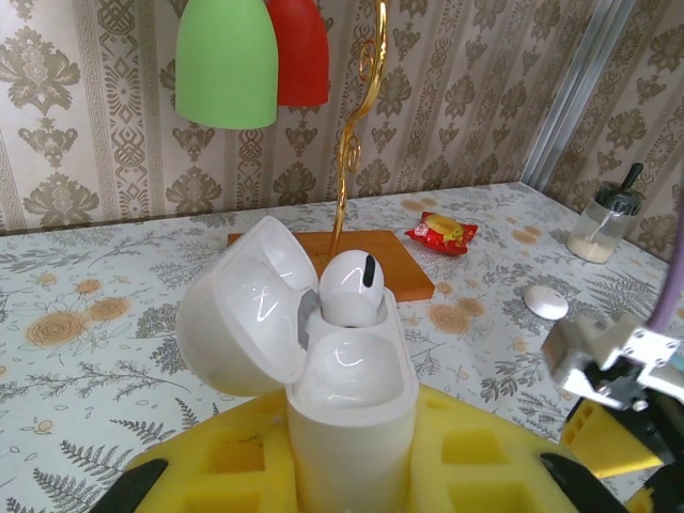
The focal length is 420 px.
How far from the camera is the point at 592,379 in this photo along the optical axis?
20.6 centimetres

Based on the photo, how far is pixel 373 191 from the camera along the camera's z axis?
0.693 meters

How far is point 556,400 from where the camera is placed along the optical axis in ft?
1.258

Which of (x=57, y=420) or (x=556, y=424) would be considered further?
(x=556, y=424)

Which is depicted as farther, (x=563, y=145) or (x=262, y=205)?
(x=563, y=145)

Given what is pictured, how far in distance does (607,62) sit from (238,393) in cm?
93.4

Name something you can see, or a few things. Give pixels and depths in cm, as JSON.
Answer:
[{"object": "lid", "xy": [241, 311], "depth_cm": 5.8}, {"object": "white charging case", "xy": [353, 397], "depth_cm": 6.3}]

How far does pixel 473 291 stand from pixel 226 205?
340 millimetres

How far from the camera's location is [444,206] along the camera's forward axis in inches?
27.39

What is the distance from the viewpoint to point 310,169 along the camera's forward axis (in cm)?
60.1

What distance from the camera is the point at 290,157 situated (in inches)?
22.59

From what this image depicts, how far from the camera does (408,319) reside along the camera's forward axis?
1.442 ft

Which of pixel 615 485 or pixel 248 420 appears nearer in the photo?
pixel 248 420

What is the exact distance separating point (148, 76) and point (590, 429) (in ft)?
1.640

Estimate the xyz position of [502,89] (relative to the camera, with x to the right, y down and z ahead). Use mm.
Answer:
(274, -292, 720)

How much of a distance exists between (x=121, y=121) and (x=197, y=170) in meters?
0.100

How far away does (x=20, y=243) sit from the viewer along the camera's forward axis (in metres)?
0.421

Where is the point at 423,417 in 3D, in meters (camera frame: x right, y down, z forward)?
(0.013, 0.028, 0.071)
